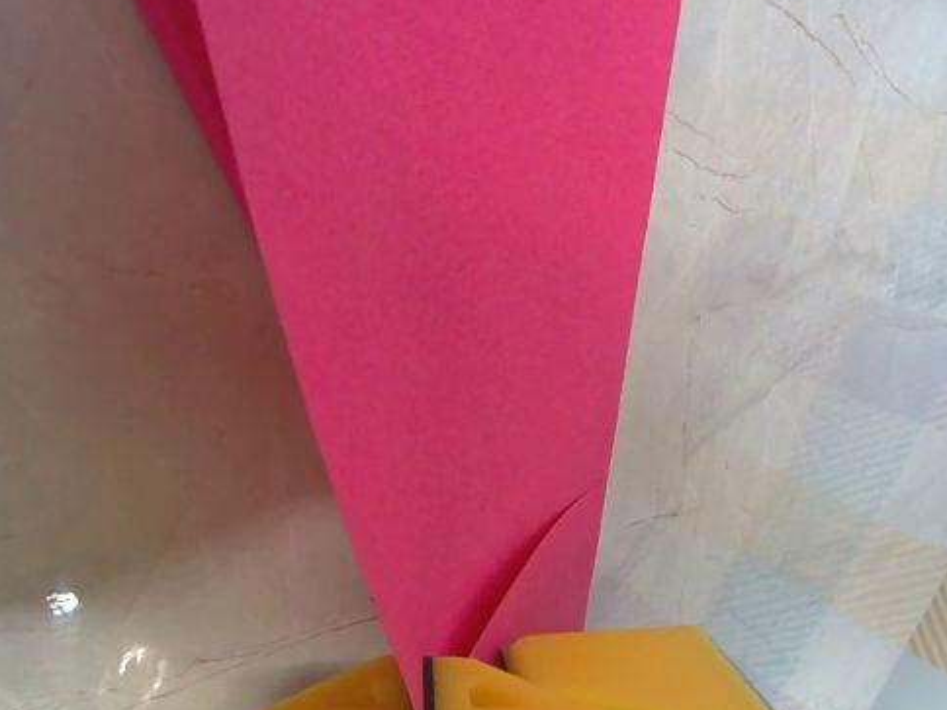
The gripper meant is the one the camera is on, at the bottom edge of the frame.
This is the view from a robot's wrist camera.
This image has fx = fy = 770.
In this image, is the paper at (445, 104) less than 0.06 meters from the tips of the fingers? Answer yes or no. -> No
